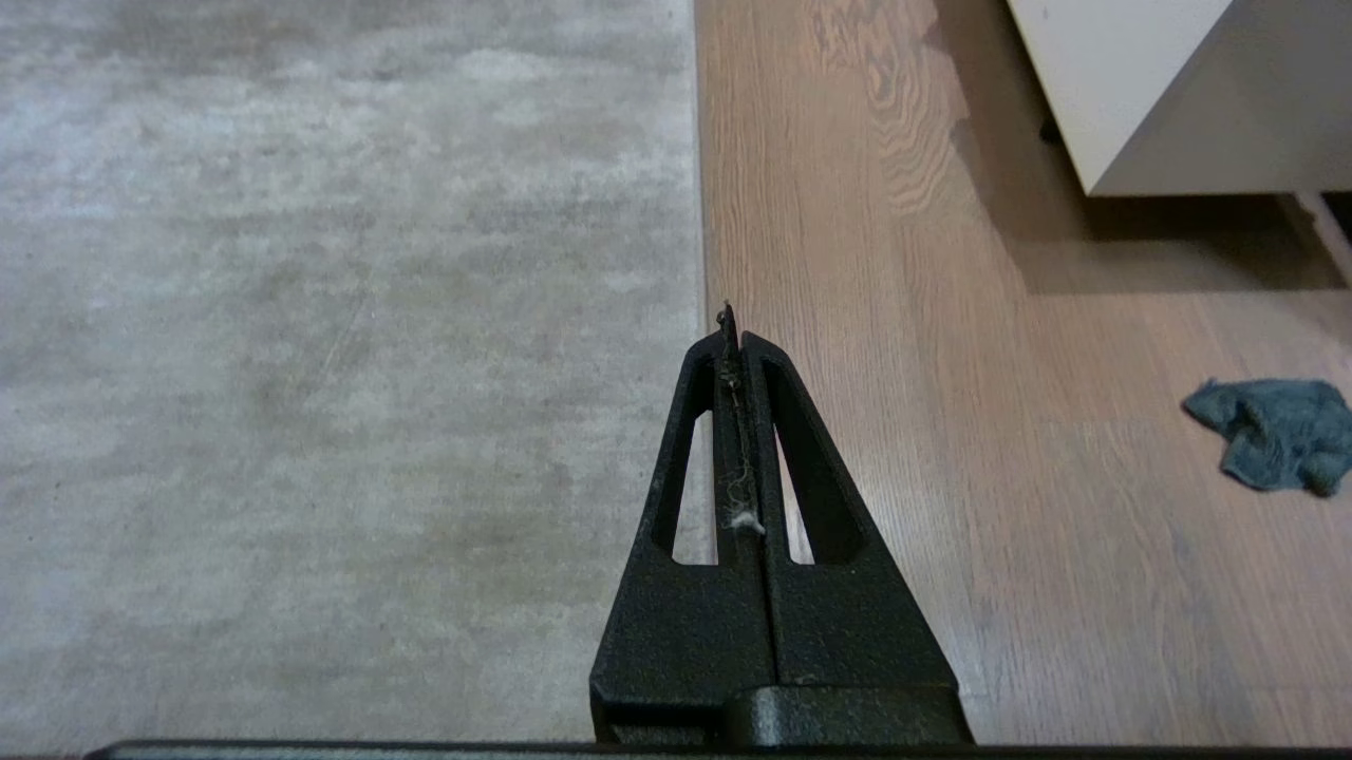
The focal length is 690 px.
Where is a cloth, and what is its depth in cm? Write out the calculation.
Position in the image: (1273, 450)
Endpoints: (1266, 378), (1266, 491)
Apparent size = 491 - 378 = 113 px
Real size ≈ 13.0 cm
Depth = focal length × real size / apparent size = 690 × 13.0 / 113 = 79.4 cm
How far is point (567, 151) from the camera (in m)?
1.00
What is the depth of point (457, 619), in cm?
70.4
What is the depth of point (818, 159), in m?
1.00
